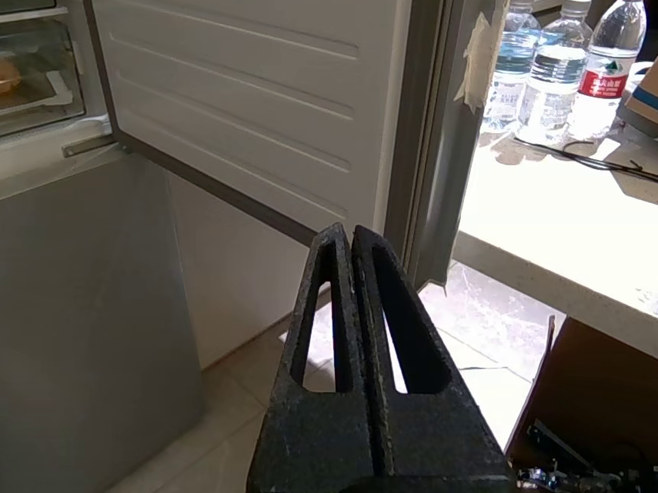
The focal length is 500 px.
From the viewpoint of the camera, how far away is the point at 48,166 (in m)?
0.768

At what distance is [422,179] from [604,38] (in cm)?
42.0

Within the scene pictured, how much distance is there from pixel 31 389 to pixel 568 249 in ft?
2.861

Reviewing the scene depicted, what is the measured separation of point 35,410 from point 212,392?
1.690ft

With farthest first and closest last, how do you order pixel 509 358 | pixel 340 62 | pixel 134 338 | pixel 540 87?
pixel 509 358
pixel 134 338
pixel 540 87
pixel 340 62

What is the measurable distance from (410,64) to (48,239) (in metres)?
0.632

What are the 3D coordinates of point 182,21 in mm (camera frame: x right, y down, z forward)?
(-170, -260, 569)

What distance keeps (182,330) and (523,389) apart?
937 millimetres

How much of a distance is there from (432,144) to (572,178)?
30.6cm

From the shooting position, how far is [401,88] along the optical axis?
0.434 metres

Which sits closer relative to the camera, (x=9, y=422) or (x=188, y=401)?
(x=9, y=422)

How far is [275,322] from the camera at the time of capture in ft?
4.855

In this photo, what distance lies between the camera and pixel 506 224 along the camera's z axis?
0.562 m

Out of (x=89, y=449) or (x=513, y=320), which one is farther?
(x=513, y=320)

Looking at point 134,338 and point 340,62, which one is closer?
point 340,62

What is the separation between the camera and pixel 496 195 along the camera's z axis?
0.613m

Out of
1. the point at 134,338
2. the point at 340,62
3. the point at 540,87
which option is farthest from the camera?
the point at 134,338

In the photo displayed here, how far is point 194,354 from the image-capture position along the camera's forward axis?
44.18 inches

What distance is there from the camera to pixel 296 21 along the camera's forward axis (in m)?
0.471

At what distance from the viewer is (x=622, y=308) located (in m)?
0.467

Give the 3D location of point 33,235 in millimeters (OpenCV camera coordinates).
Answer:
(-456, -17, 743)

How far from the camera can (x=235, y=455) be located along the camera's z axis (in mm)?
1190

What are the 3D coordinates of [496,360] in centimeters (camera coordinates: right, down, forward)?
(48.6, 33.3, 147.2)
